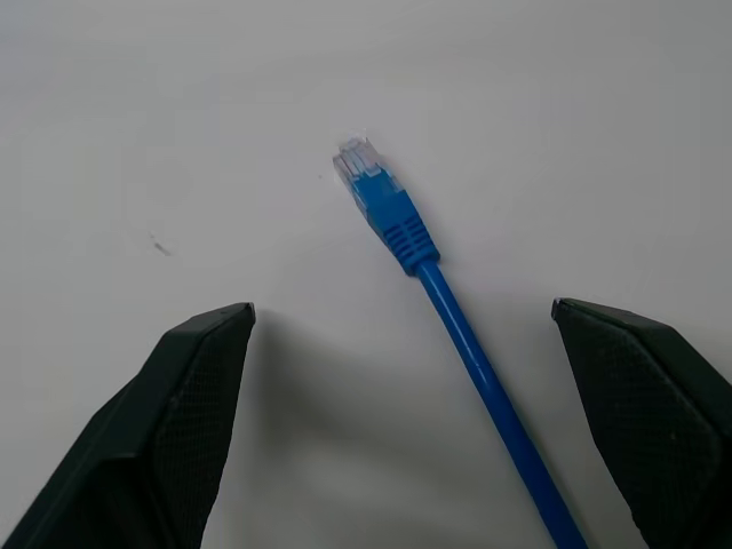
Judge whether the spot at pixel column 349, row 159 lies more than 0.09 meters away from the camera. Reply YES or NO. YES.
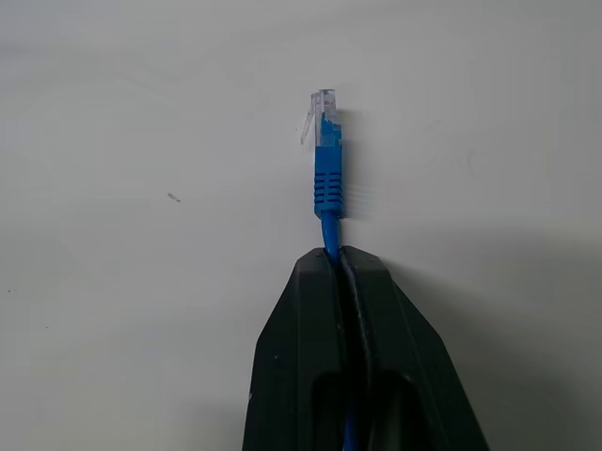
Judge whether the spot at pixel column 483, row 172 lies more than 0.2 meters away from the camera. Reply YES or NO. NO.
